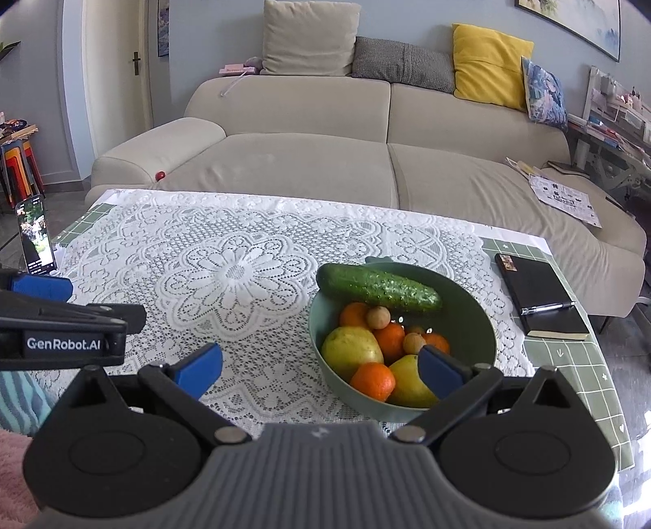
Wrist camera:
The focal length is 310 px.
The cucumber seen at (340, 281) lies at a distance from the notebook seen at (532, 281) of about 40 cm.
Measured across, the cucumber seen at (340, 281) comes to 4 cm.
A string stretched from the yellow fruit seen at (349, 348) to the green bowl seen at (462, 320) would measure 15 cm.
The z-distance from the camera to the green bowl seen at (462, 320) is 33 cm.
